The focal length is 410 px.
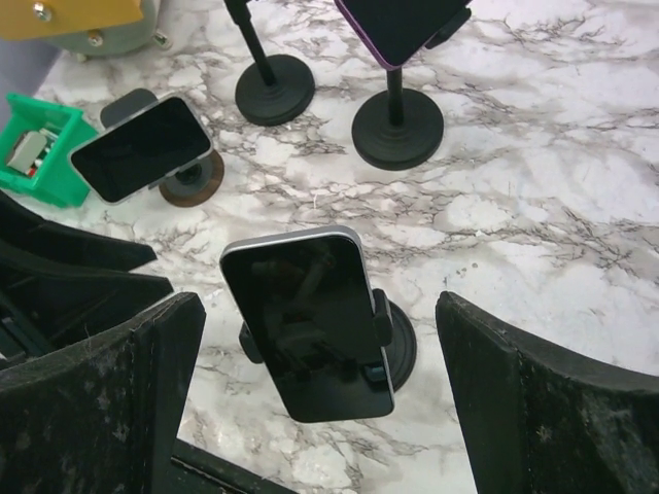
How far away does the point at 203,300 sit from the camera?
48.1 cm

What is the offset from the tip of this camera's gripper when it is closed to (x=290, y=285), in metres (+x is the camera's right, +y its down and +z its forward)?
(-0.015, -0.002, 0.053)

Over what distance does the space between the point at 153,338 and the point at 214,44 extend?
0.627 meters

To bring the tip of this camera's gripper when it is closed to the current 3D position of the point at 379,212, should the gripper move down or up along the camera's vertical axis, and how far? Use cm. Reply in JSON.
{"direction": "up", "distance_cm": 6.3}

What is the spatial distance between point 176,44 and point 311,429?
1.971 feet

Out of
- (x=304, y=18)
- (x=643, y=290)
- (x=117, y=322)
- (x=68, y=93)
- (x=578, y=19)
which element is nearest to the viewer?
(x=117, y=322)

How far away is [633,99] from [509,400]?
526 mm

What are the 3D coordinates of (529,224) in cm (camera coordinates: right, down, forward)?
(21.4, -2.7, 43.6)

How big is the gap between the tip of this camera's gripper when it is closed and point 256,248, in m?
0.054

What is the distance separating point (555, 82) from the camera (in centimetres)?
48.6

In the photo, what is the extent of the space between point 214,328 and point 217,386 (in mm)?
64

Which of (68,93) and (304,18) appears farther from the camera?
(68,93)

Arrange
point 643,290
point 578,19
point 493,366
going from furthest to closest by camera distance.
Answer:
point 578,19
point 643,290
point 493,366

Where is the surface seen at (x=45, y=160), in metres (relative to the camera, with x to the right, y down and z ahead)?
(-0.356, -0.112, 0.495)

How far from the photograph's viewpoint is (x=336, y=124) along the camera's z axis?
527 millimetres

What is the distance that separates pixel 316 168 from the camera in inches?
20.08

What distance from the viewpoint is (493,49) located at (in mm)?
519

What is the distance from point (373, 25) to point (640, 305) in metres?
0.362

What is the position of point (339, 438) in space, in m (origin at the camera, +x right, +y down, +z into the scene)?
(0.007, 0.190, 0.403)

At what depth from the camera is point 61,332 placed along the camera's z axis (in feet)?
0.795

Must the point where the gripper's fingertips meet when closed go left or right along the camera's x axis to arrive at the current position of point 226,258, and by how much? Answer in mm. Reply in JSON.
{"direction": "left", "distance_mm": 45}

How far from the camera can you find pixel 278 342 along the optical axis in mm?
225

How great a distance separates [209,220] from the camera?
0.515m

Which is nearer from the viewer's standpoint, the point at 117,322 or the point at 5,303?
the point at 5,303

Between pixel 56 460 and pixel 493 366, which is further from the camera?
pixel 493 366

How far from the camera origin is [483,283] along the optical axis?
0.426 m

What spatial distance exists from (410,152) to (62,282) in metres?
0.372
